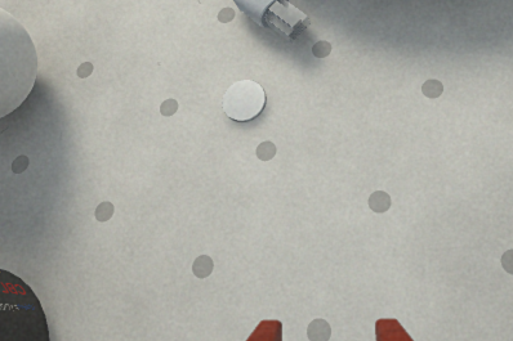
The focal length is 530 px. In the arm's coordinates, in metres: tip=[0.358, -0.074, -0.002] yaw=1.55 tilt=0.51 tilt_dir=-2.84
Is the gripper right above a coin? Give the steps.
Coin: at (244, 101)
Going straight down, the gripper lands at: (358, 332)
Gap right in the image: about -0.043 m
Gap up in the image: about 0.088 m
Image right, in the arm's axes = (cos(yaw), sin(yaw)) = (cos(1.55), sin(1.55)) = (0.021, 1.000)
Image up, in the arm's axes = (-sin(yaw), cos(yaw)) = (-1.000, 0.021)
Move = gap right * image right + gap up * image up = -0.043 * (0.021, 1.000) + 0.088 * (-1.000, 0.021) = (-0.089, -0.041) m
New position = tip + move = (0.358, -0.074) + (-0.089, -0.041) = (0.269, -0.115) m
Length of the move = sqrt((-0.089)^2 + (-0.041)^2) = 0.098 m
Lined up (within 0.02 m)? 0.098 >= 0.02, so no
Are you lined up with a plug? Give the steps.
Plug: at (268, 7)
Going straight down, the gripper lands at: (358, 332)
Gap right in the image: about -0.031 m
Gap up in the image: about 0.125 m
Image right, in the arm's axes = (cos(yaw), sin(yaw)) = (cos(1.55), sin(1.55)) = (0.021, 1.000)
Image up, in the arm's axes = (-sin(yaw), cos(yaw)) = (-1.000, 0.021)
Move = gap right * image right + gap up * image up = -0.031 * (0.021, 1.000) + 0.125 * (-1.000, 0.021) = (-0.126, -0.028) m
New position = tip + move = (0.358, -0.074) + (-0.126, -0.028) = (0.232, -0.102) m
Length of the move = sqrt((-0.126)^2 + (-0.028)^2) = 0.129 m
Lined up (within 0.02 m)? 0.129 >= 0.02, so no
